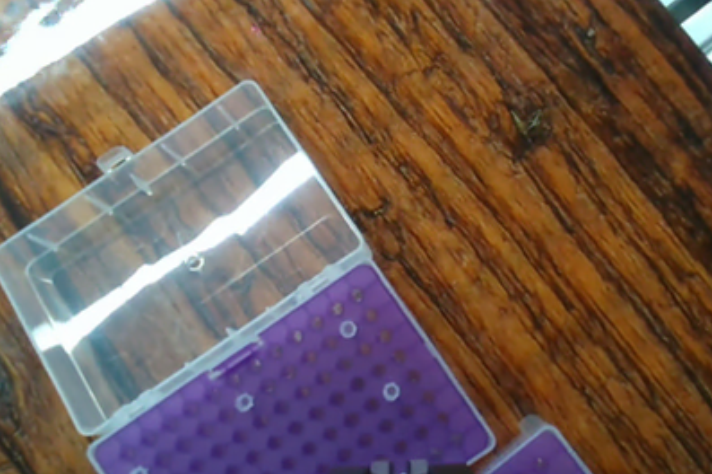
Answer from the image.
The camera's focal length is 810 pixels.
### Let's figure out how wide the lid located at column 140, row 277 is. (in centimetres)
~13.1 centimetres

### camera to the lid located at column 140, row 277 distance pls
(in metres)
~0.338 metres

